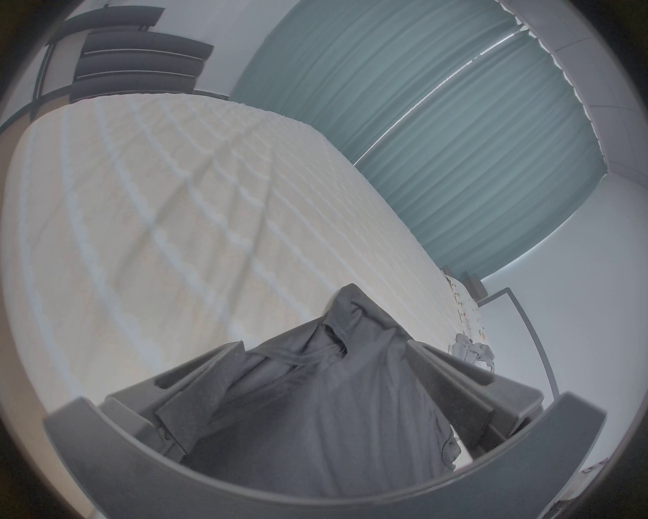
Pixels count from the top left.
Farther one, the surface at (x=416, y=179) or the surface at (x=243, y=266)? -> surface at (x=416, y=179)
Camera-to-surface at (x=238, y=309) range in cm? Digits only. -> 17.0
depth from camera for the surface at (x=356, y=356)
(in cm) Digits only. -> 23.3
